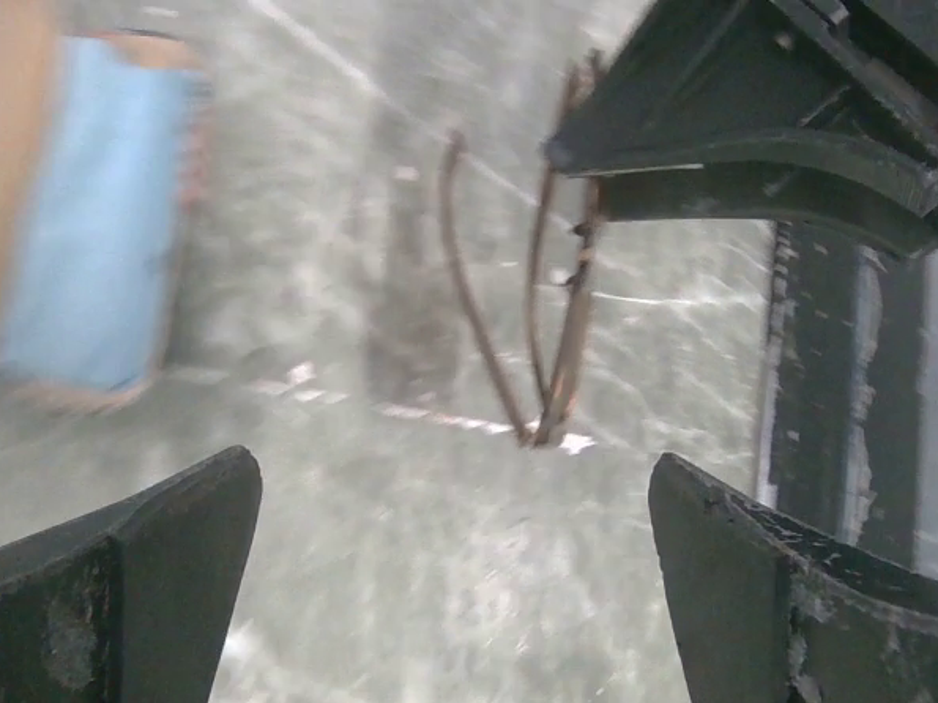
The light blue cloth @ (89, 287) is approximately 5.5 cm in width.
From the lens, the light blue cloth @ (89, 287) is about 27.3 cm away.
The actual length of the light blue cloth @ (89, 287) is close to 13.6 cm.
